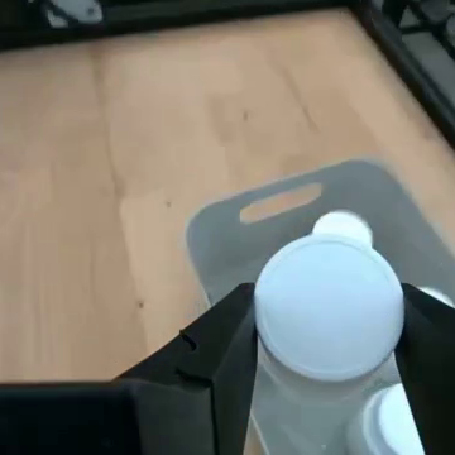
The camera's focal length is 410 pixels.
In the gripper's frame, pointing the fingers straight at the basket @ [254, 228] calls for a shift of 29 mm left and 36 mm down.
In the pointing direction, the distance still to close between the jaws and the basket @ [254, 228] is 151 mm.
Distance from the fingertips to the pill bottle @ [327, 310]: 17 mm.
